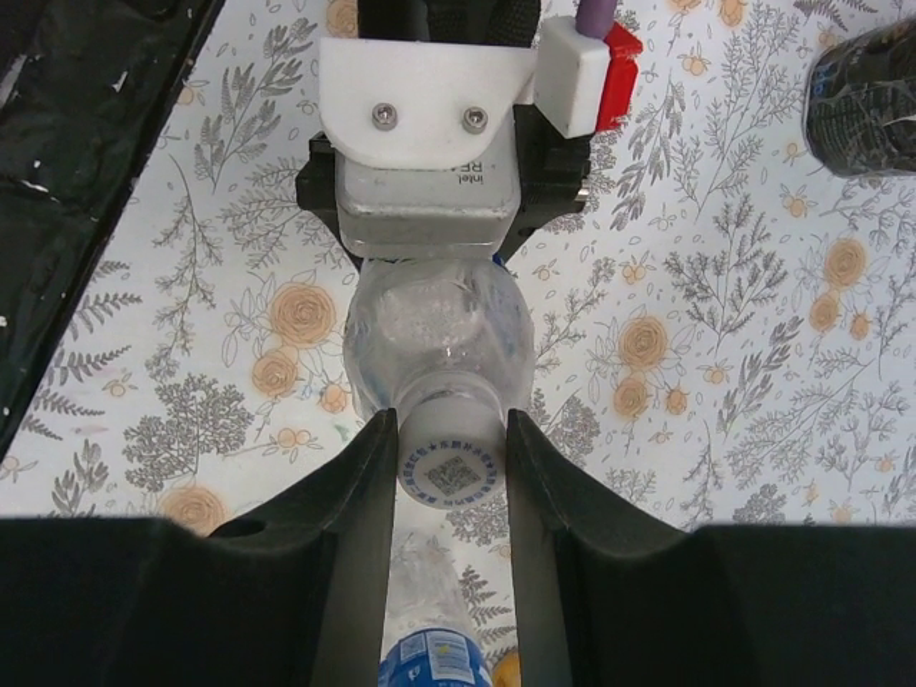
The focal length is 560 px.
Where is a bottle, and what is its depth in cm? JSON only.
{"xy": [440, 329], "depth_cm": 16.4}
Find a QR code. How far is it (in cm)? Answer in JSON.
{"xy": [452, 475], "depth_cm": 14.1}
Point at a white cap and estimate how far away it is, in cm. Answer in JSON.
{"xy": [452, 435], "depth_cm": 13.5}
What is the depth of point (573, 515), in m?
0.079
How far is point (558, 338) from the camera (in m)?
0.391
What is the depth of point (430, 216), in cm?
12.5
